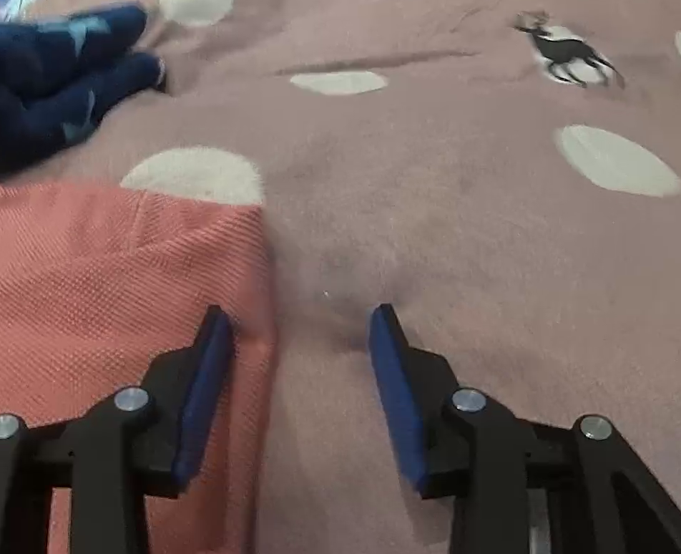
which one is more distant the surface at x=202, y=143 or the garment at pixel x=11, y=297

That would be the surface at x=202, y=143.

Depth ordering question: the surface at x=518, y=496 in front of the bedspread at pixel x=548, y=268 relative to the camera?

yes

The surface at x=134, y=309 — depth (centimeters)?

Somewhere near 11.5 cm.

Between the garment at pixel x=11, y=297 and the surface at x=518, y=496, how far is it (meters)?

Around 0.144 m.

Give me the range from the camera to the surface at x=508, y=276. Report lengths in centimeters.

The depth is 11.9 cm.

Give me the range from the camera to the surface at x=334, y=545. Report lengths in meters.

It's 0.081 m away.

